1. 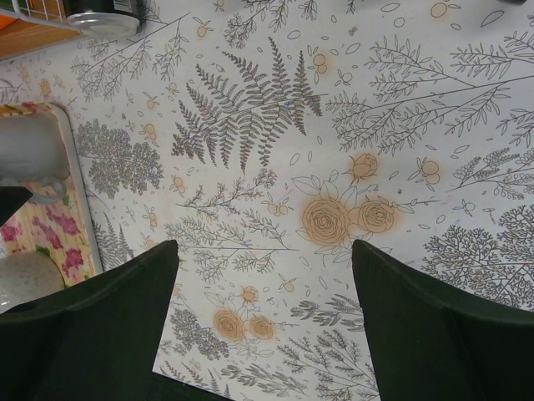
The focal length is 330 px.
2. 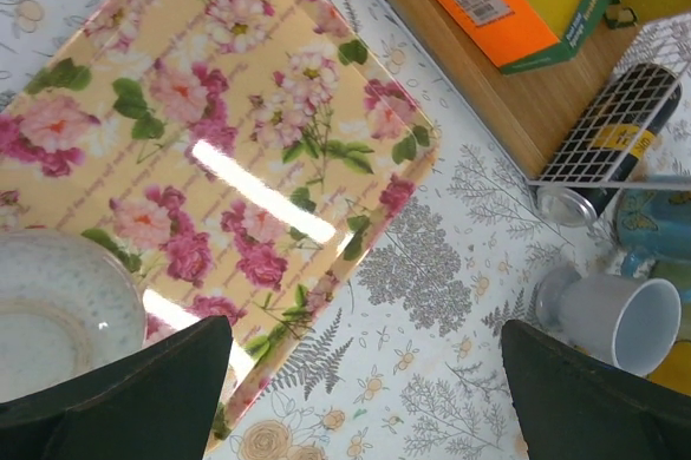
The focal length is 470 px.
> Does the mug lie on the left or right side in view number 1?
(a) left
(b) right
(a) left
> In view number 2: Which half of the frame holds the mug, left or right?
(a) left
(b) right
(b) right
